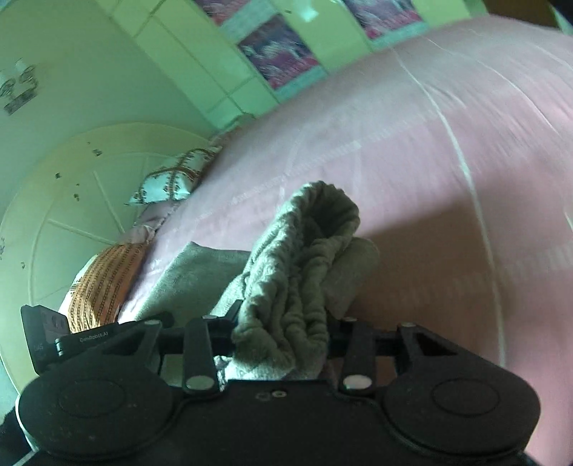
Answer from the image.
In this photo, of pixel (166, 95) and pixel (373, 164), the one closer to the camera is pixel (373, 164).
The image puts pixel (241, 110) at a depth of 183.6 centimeters.
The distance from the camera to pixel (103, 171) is 117.0 centimeters.
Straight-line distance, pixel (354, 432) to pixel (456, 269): 19.2 centimeters.
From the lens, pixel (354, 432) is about 4.4 centimeters away.
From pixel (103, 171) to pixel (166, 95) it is 85.1 centimeters.
